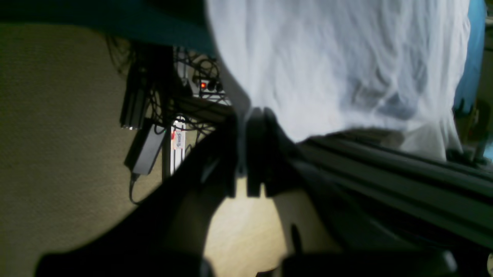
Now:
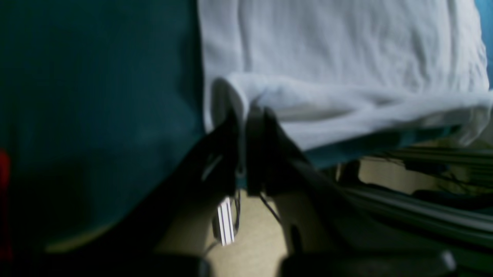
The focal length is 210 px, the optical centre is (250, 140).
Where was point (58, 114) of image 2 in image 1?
out of view
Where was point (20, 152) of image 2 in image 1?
out of view
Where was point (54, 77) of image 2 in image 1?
out of view
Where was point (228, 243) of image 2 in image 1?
hidden
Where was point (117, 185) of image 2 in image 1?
out of view
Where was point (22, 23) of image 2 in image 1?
out of view
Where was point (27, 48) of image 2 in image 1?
out of view
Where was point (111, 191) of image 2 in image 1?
out of view
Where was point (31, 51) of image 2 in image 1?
out of view
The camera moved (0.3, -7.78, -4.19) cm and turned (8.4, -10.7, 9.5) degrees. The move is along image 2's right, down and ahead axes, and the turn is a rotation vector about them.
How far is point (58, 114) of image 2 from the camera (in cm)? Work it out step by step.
Same point in image 1: out of view, so can't triangulate
Estimated depth ~ 10.9 cm
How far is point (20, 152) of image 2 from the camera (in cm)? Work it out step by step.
Same point in image 1: out of view, so can't triangulate
Estimated depth ~ 10.3 cm
